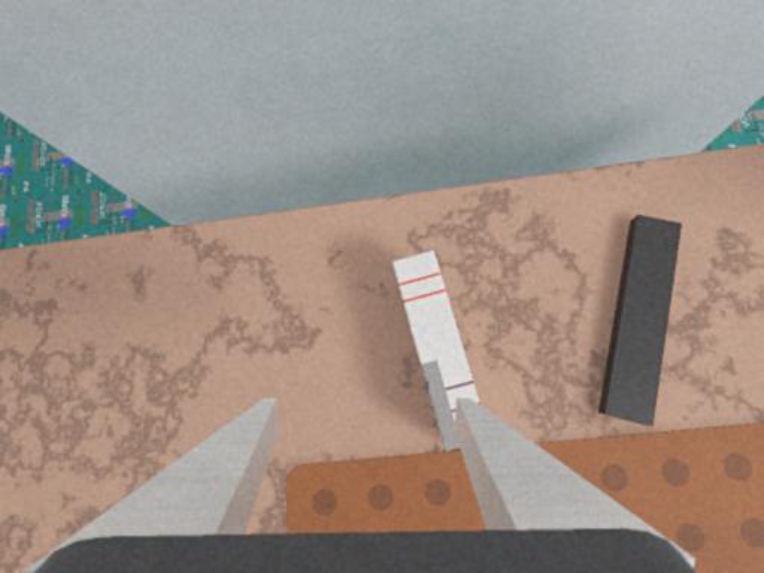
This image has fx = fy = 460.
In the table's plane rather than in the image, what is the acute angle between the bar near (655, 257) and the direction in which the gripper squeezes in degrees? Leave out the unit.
75
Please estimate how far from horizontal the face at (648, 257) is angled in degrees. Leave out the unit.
0
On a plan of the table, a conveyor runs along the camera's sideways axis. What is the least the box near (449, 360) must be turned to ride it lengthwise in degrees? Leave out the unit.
75
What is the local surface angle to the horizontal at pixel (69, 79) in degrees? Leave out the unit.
90
